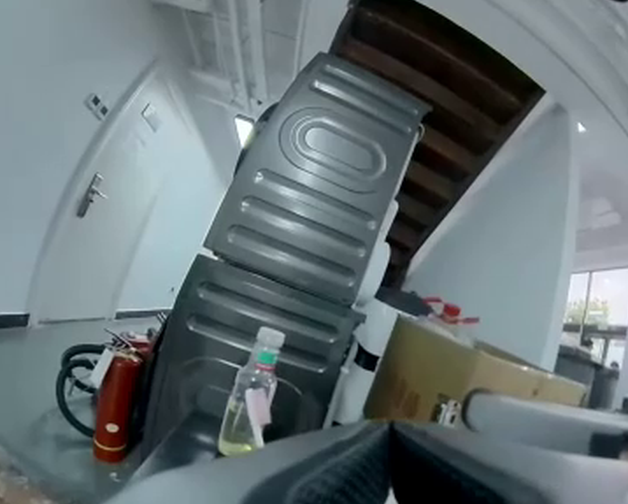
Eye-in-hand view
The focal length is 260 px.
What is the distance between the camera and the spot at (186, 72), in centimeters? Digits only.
223.5
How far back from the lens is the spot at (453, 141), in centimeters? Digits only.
166.9
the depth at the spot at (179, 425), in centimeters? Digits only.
38.2
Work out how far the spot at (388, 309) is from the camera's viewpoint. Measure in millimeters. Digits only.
1389
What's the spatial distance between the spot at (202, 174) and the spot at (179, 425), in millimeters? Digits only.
3478
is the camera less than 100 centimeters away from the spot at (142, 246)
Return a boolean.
False
